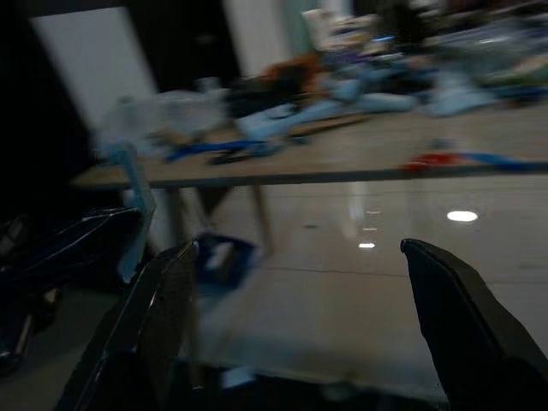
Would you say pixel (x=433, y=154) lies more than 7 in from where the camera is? yes
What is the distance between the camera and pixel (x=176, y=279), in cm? 9.1 cm
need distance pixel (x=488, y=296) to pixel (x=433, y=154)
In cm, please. 41.0 cm
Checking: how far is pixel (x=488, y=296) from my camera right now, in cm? 7.7 cm
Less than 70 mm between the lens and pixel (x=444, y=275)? no
